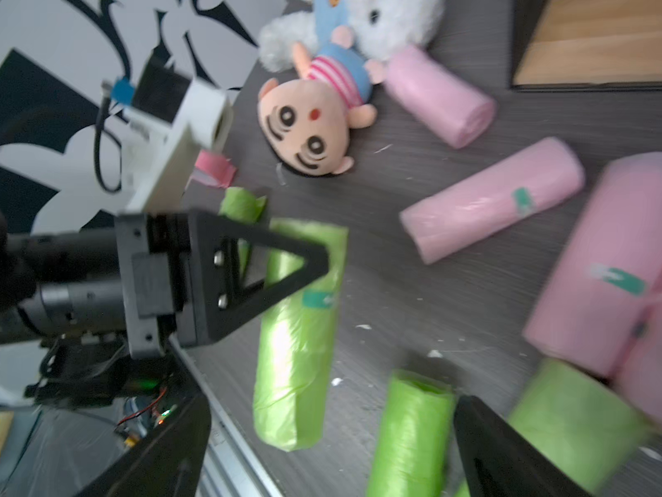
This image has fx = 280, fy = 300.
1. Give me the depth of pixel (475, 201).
Around 23.2 centimeters.
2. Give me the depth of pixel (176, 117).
Around 16.4 centimeters.
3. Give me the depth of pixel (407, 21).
Around 32.1 centimeters.
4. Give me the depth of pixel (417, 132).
Around 34.1 centimeters.
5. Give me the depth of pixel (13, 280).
Around 13.9 centimeters.
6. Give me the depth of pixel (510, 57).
Around 25.8 centimeters.
